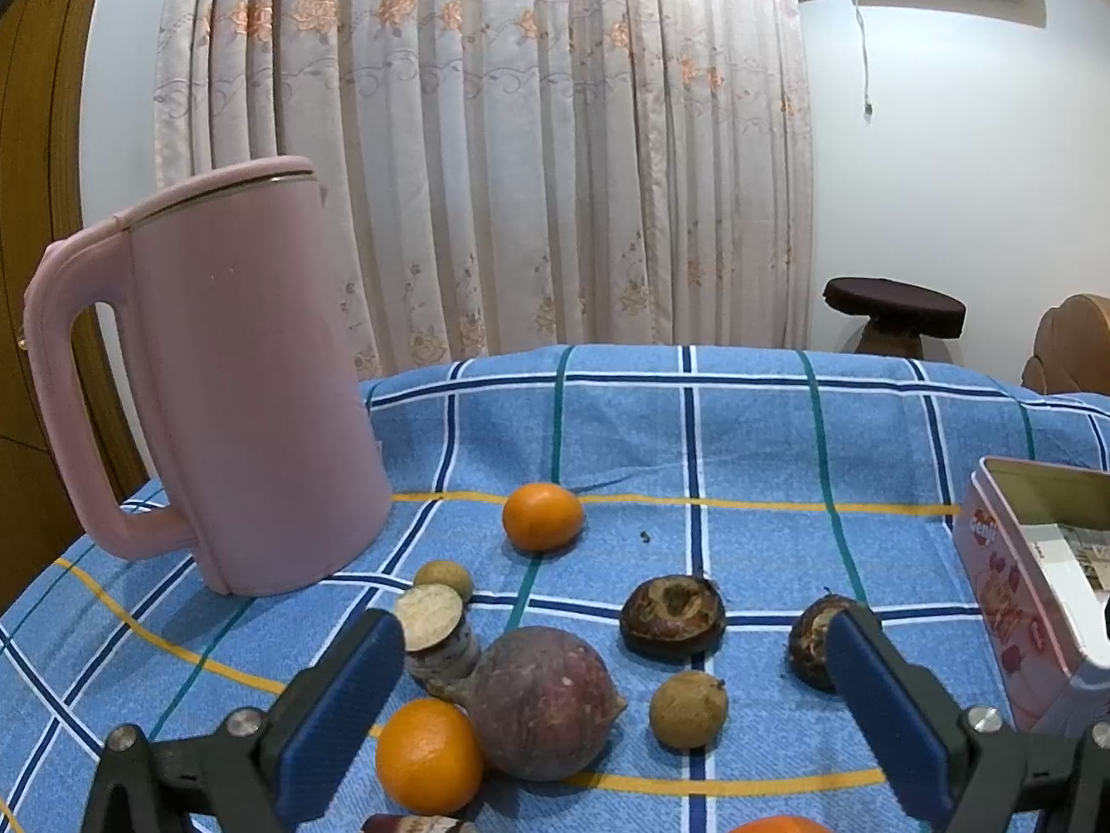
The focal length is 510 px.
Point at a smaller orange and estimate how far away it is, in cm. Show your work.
Position in the image: (542, 516)
Opposite edges: (502, 517), (583, 517)
Apparent size = 583 − 502 = 81 px
True size ≈ 4.1 cm
Depth = focal length × true size / apparent size = 510 × 4.1 / 81 = 25.8 cm
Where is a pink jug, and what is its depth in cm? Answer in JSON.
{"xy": [214, 280], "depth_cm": 15.7}
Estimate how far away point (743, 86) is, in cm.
147.5
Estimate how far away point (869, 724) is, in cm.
8.1
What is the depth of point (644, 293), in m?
1.271
